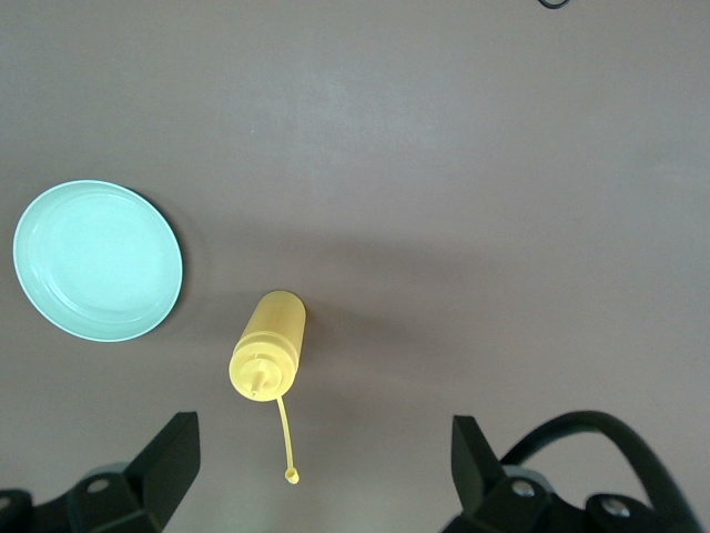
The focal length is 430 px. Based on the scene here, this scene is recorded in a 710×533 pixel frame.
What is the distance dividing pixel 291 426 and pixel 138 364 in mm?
222

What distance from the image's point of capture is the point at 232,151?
1.674ft

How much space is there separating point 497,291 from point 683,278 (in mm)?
248

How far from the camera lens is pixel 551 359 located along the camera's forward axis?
58.0cm

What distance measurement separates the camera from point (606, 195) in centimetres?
53.2

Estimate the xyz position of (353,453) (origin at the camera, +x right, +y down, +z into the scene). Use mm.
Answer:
(-6, 263, 607)

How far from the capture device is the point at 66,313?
536mm

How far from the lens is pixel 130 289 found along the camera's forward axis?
1.775 ft

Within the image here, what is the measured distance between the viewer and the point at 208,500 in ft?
2.029

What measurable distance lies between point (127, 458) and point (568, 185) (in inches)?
27.40

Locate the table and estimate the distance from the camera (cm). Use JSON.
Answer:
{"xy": [322, 465], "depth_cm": 61.0}

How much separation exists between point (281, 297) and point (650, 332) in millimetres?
495

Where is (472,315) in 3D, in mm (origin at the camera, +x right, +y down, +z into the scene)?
(150, 62, 562)

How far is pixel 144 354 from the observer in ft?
1.854

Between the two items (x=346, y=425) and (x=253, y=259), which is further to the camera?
(x=346, y=425)

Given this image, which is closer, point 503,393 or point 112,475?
point 112,475

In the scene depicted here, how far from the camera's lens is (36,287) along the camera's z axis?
52.4 cm

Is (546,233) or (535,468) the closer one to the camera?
(546,233)
